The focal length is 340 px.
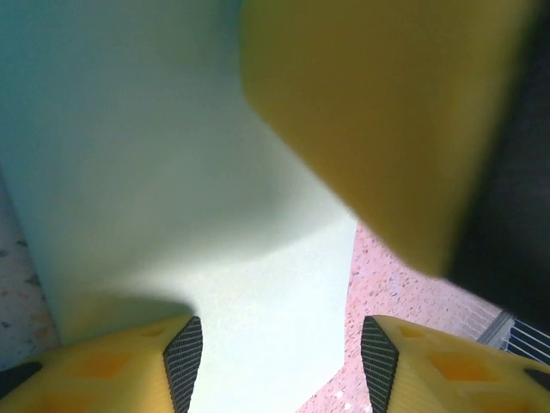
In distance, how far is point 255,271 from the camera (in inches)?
3.93

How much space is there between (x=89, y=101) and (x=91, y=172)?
0.041 feet

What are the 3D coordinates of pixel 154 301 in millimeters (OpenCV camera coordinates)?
(-29, 23, 81)

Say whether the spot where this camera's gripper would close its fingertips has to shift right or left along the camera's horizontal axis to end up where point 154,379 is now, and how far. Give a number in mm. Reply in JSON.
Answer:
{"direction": "left", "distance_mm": 24}

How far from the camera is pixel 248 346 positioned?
11.3cm

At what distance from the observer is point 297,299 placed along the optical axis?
0.12 metres

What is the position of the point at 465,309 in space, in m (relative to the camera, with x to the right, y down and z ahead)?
(0.177, 0.096, 0.307)

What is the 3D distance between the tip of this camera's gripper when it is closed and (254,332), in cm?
2.2

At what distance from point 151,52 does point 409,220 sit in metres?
0.05

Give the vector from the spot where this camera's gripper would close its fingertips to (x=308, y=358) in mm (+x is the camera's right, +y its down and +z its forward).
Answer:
(13, 32, 51)

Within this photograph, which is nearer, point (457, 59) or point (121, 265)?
point (457, 59)

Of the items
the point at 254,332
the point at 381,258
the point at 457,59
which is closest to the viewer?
the point at 457,59

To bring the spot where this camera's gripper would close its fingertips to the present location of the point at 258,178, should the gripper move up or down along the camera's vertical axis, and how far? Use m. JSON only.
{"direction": "up", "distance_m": 0.041}

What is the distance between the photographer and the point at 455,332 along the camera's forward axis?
0.32 m

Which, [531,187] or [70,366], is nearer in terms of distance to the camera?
[531,187]

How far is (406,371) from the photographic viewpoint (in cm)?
6.2

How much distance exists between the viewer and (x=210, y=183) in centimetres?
7.8

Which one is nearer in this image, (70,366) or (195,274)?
(70,366)

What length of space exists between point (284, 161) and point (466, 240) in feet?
0.21

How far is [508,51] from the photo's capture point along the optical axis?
0.074 ft

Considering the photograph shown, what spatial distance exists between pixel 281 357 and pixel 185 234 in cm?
7.6

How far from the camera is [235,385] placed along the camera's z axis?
0.383ft

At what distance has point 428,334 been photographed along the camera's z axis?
7.4 cm

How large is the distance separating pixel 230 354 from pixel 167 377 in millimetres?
42

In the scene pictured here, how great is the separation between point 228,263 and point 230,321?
0.02 meters

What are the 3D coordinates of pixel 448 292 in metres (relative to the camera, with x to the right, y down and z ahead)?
(0.128, 0.064, 0.246)

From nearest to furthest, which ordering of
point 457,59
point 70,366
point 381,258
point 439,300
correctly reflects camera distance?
point 457,59 < point 70,366 < point 381,258 < point 439,300
